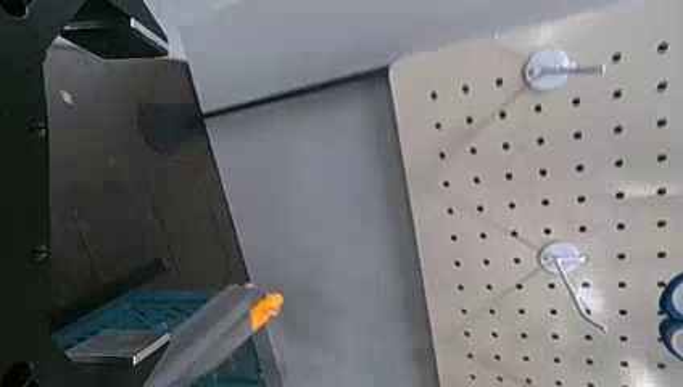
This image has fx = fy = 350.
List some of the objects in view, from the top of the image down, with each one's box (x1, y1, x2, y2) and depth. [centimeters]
beige pegboard: [390, 0, 683, 387], 33.1 cm
white pegboard hook: [524, 48, 606, 92], 29.3 cm
white pegboard hook: [540, 242, 607, 334], 33.2 cm

